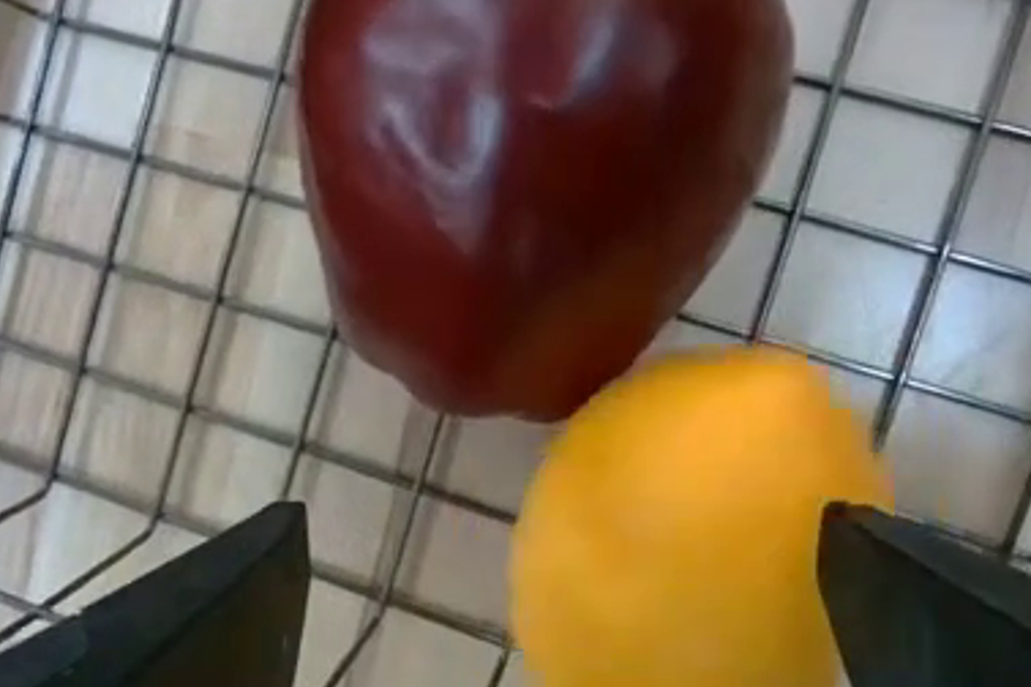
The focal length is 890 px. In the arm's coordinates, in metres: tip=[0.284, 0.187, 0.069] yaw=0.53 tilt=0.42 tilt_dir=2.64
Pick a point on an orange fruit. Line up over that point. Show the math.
Orange fruit: pixel (672, 631)
Where the gripper would land: (589, 514)
Error right in the image ≈ 0.012 m
Error up in the image ≈ -0.017 m
Image right, in the arm's axes = (cos(yaw), sin(yaw)) = (cos(0.53), sin(0.53)) = (0.863, 0.506)
Image up, in the arm's axes = (-sin(yaw), cos(yaw)) = (-0.506, 0.863)
Move = error right × image right + error up × image up = 0.012 × (0.863, 0.506) + (-0.017) × (-0.506, 0.863) = (0.019, -0.009) m
New position = tip + move = (0.284, 0.187) + (0.019, -0.009) = (0.303, 0.178) m
Length of the move = √(0.019² + (-0.009)²) = 0.021 m
Already lined up (within 0.02 m)? 0.021 ≥ 0.02, so no
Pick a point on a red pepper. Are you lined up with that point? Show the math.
Red pepper: pixel (544, 66)
Where the gripper would land: (589, 514)
Error right in the image ≈ -0.003 m
Error up in the image ≈ 0.060 m
Image right, in the arm's axes = (cos(yaw), sin(yaw)) = (cos(0.53), sin(0.53)) = (0.863, 0.506)
Image up, in the arm's axes = (-sin(yaw), cos(yaw)) = (-0.506, 0.863)
Move = error right × image right + error up × image up = -0.003 × (0.863, 0.506) + 0.060 × (-0.506, 0.863) = (-0.033, 0.050) m
New position = tip + move = (0.284, 0.187) + (-0.033, 0.050) = (0.251, 0.237) m
Length of the move = √((-0.033)² + 0.050²) = 0.060 m
Lined up (within 0.02 m)? 0.060 ≥ 0.02, so no
